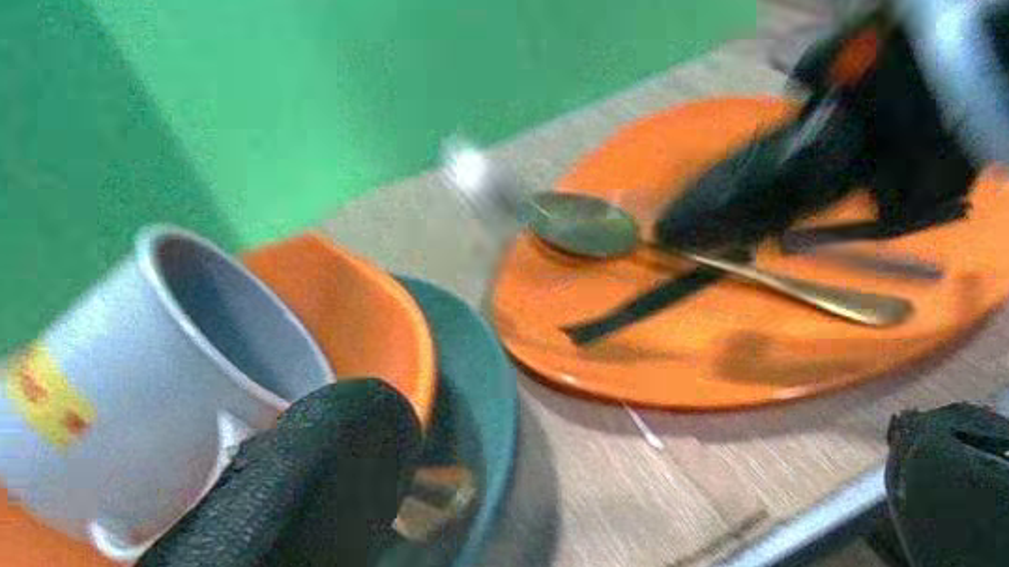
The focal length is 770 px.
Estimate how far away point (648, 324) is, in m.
0.32
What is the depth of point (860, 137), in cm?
18.7
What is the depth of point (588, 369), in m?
0.29
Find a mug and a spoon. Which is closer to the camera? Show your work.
Mug: pixel (113, 423), depth: about 21.7 cm
Spoon: pixel (579, 223), depth: about 36.1 cm
Compare the depths: 21.7 < 36.1
Answer: mug
